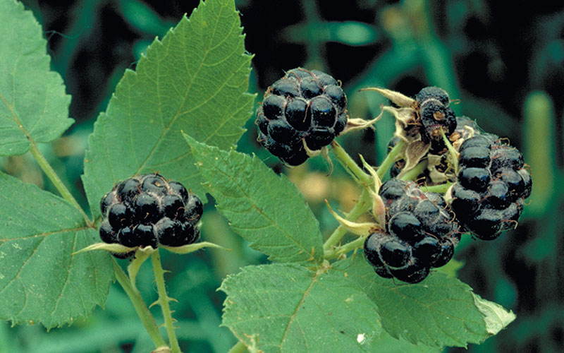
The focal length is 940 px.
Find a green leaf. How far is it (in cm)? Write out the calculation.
Position in the image: (426, 307)
Edges: (335, 266), (498, 330)
Size in pixels = √((498 - 335)² + (330 - 266)²) = 175 px
Physical size ≈ 2.5 cm
Depth = focal length · physical size / size in pixels = 940 · 2.5 / 175 = 13.4 cm
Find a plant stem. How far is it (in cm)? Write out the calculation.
Position in the image: (139, 306)
Edges: (112, 258), (162, 346)
Size in pixels = √((162 - 112)² + (346 - 258)²) = 101 px
Physical size ≈ 1.5 cm
Depth = focal length · physical size / size in pixels = 940 · 1.5 / 101 = 14.0 cm
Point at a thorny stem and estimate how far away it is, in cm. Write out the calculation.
Position in the image: (364, 195)
Edges: (326, 256), (400, 140)
Size in pixels = √((400 - 326)² + (256 - 140)²) = 138 px
Physical size ≈ 2.0 cm
Depth = focal length · physical size / size in pixels = 940 · 2.0 / 138 = 13.6 cm
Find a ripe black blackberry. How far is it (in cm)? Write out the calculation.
Position in the image: (489, 187)
Edges: (486, 239), (492, 135)
Size in pixels = √((492 - 486)² + (239 - 135)²) = 104 px
Physical size ≈ 1.5 cm
Depth = focal length · physical size / size in pixels = 940 · 1.5 / 104 = 13.6 cm
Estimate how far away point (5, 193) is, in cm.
13.9
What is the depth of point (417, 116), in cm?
14.1
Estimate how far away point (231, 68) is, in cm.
14.0
